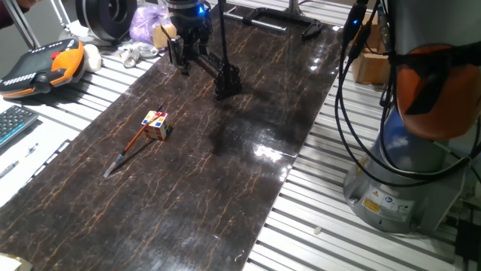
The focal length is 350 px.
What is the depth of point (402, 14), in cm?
47.0
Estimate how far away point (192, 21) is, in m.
0.713
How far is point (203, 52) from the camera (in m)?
0.855
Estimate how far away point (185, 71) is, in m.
0.790
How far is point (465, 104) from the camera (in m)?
0.458
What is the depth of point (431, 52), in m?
0.455
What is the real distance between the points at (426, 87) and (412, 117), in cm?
4.8
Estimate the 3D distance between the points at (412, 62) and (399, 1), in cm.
8.5
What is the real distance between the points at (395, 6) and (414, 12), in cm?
3.4
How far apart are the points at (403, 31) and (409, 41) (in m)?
0.017
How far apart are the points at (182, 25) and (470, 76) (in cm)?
52.0
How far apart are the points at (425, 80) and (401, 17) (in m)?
0.092
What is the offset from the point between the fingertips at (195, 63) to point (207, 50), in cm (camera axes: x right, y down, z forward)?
2.6, -3.5, 1.2
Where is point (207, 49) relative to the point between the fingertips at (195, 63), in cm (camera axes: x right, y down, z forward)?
2.6, -3.7, 1.0
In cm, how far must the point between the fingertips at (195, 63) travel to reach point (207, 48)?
4.8
